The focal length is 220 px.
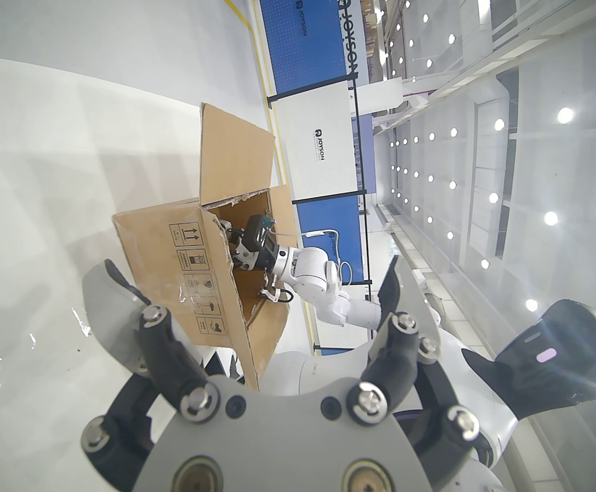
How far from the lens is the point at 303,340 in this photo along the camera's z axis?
3.828 metres

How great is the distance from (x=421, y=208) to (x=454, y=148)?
1.974m

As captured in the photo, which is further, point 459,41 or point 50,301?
point 459,41

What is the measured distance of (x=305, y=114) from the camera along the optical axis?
2.872 m

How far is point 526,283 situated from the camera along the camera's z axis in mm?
3930

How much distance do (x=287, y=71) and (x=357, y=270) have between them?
291.6 cm

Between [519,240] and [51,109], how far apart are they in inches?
243.55

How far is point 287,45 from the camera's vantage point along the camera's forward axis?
2.608 m

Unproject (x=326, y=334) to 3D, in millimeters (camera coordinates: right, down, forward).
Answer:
(771, 1552, 4078)

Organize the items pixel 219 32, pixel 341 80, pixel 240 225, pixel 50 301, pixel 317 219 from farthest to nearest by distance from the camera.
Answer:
pixel 317 219
pixel 341 80
pixel 219 32
pixel 240 225
pixel 50 301

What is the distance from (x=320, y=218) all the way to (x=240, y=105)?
5.982 feet

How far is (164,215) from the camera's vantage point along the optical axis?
1.011 feet

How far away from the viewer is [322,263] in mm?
496

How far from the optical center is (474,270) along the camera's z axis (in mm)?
5161

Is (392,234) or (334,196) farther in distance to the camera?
(392,234)

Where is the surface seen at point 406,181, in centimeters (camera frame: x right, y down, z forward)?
(399.8, -224.5, 721.0)

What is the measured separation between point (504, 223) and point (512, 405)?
5.781 meters

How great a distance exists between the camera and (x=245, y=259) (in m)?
0.466

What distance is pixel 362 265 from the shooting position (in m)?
3.463

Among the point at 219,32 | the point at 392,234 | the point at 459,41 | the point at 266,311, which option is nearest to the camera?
the point at 266,311

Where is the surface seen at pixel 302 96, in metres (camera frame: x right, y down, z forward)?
(0.228, -1.970, 2.801)

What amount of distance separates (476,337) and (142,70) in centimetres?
683.3

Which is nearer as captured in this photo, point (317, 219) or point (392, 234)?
point (317, 219)
